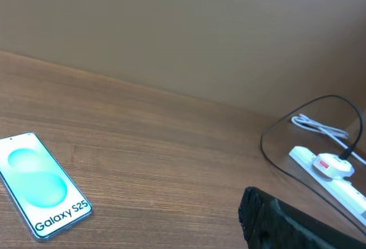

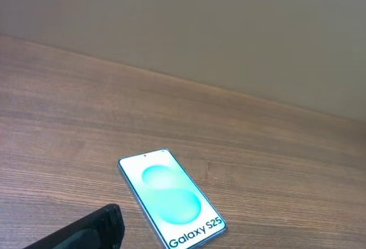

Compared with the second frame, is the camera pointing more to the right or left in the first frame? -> right
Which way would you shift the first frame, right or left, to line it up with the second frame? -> right
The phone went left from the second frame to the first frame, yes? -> yes
